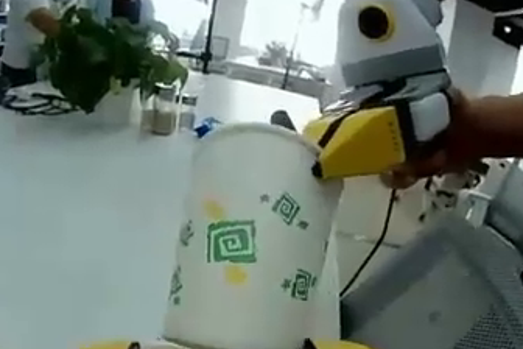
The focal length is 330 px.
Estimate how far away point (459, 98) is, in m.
0.200
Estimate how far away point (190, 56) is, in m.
2.174
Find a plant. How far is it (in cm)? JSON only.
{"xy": [94, 56], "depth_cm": 63.8}
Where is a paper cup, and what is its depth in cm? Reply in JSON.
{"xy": [260, 212], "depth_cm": 11.5}
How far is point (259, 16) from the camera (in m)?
4.993
